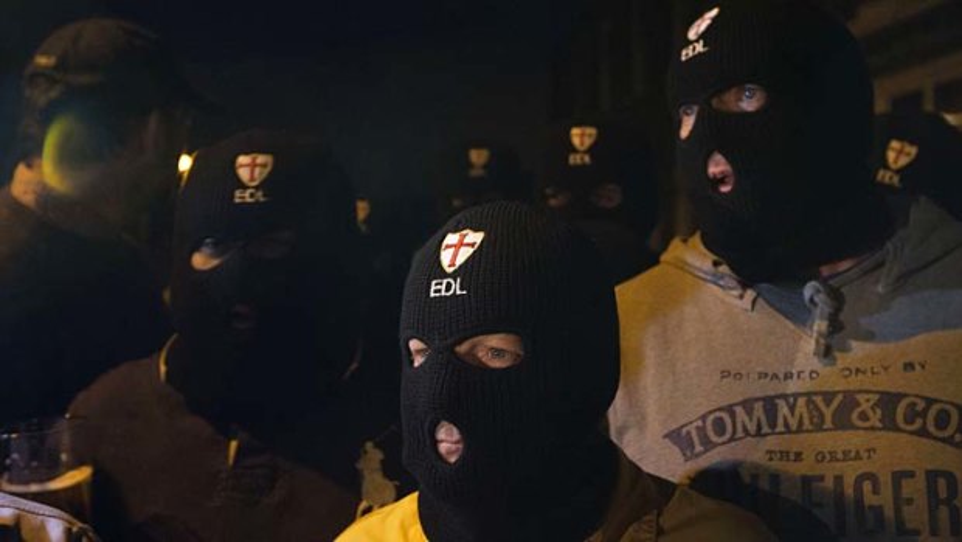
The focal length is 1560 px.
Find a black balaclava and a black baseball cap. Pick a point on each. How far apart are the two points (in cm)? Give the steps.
Black balaclava: at (258, 289), depth ≈ 186.8 cm
Black baseball cap: at (112, 64), depth ≈ 191.7 cm
Difference across the image ≈ 33.2 cm
Depth difference = 191.7 − 186.8 = 4.9 cm
Total distance = √(difference across the image² + depth difference²) = √(33.2² + 4.9²) = 33.6 cm
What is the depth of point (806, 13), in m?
1.781
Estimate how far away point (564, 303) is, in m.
1.537
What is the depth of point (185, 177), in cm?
191.2
